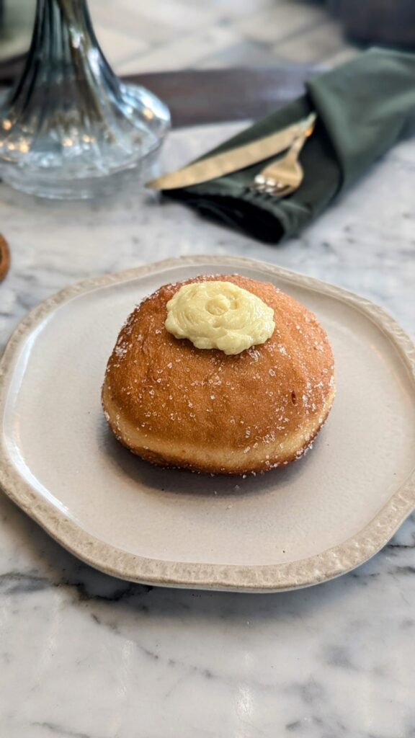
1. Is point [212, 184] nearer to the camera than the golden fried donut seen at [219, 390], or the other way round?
golden fried donut seen at [219, 390]
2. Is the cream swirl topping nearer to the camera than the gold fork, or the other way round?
cream swirl topping
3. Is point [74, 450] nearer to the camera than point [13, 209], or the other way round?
point [74, 450]
